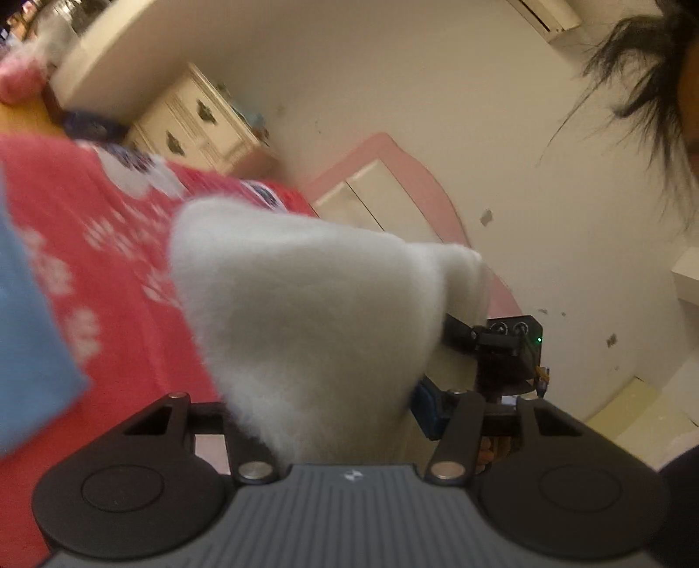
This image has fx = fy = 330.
Estimate how far from the lens pixel (507, 48) is. Measure in m. No need to be exact. Answer in JSON.
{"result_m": 1.3}
Which is the more faraway one, pixel (129, 467) or pixel (590, 197)? Answer in JSON.
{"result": "pixel (590, 197)"}
From this vantage point, how far off is pixel (606, 256), in m? No need to be exact. Answer in JSON.
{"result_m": 1.4}
